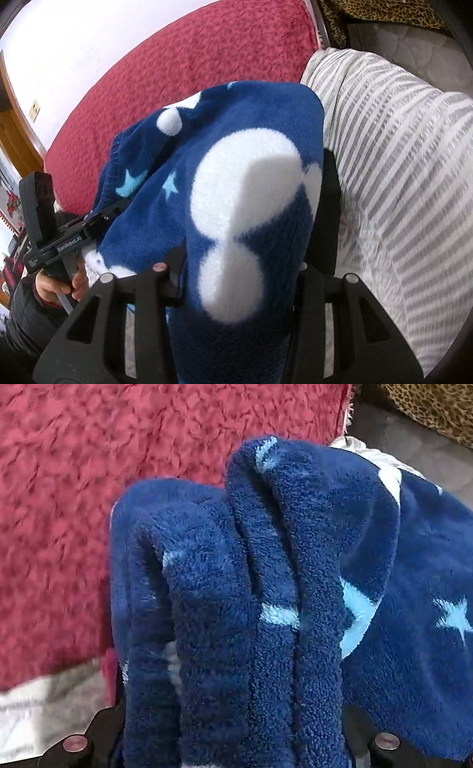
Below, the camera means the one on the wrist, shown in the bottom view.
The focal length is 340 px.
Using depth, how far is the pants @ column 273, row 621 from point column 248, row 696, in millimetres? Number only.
19

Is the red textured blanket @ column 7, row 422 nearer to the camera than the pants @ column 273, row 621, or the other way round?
pants

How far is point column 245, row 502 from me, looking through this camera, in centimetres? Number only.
9.5

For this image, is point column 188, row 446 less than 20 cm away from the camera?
No

